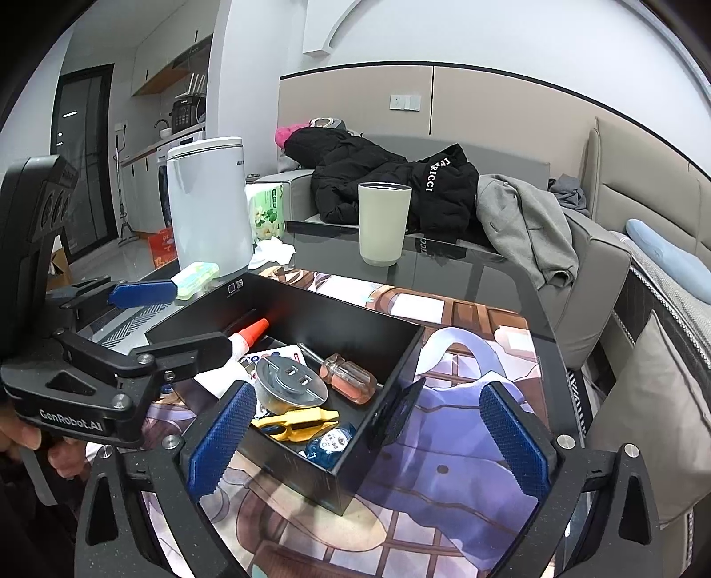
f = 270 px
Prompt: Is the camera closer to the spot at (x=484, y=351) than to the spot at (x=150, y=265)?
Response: yes

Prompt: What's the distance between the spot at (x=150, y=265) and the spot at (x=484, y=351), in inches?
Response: 83.9 inches

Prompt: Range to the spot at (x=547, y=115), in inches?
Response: 35.2 inches

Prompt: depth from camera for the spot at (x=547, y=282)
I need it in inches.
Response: 27.3 inches

